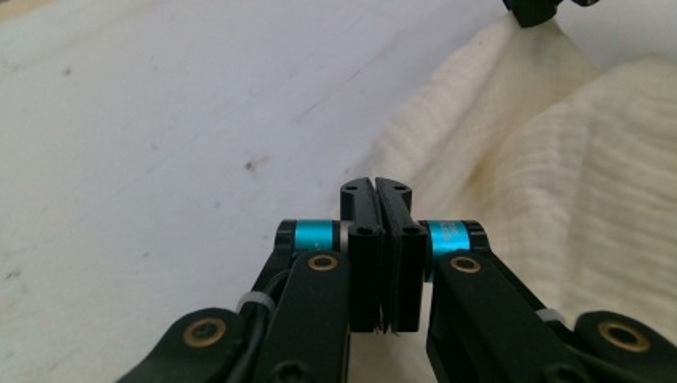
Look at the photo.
- Which has more distance from the camera: the sheet at (572, 179) or the spot at (208, 157)?
- The spot at (208, 157)
- Which has more distance from the camera: the spot at (96, 315) or the spot at (144, 144)?
- The spot at (144, 144)
- Which has more distance from the camera: the spot at (243, 225) or the spot at (72, 88)?
- The spot at (72, 88)
- what depth is the spot at (494, 91) at
[centimeters]
- 20.4 centimetres
- Please tell me the depth of the spot at (197, 179) as seen from the camera. [centimeters]
- 18.9 centimetres
- For the log: distance between the spot at (72, 88) and the sheet at (572, 179) (centimeters)?
- 30.5 centimetres
